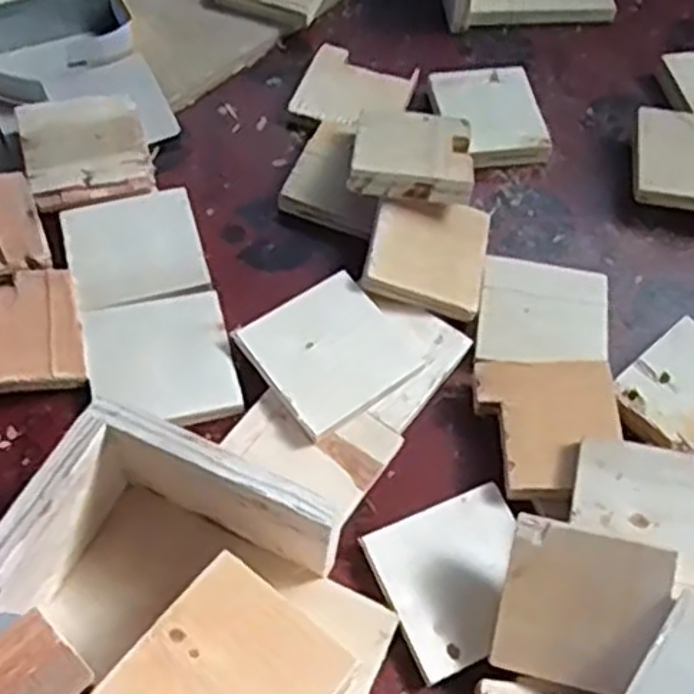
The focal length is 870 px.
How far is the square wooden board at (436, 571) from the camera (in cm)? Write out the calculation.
Endpoints: (419, 511), (486, 657)
Actual size ≈ 9.3 cm
Size in the image = √((486 - 419)² + (657 - 511)²) = 161 px
Depth = focal length · actual size / size in the image = 870 · 9.3 / 161 = 50.3 cm
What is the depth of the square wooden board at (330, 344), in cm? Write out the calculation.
Endpoints: (290, 413), (408, 325)
Actual size ≈ 9.5 cm
Size in the image = √((408 - 290)² + (413 - 325)²) = 147 px
Depth = focal length · actual size / size in the image = 870 · 9.5 / 147 = 56.2 cm
